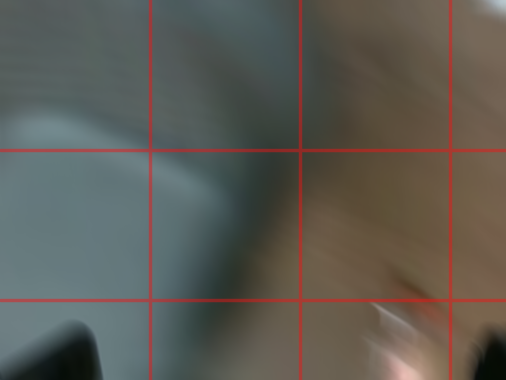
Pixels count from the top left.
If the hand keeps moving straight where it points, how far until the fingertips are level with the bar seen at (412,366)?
Something like 251 mm.
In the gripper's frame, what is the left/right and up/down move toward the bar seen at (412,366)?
Shift it 113 mm to the right and 265 mm down.
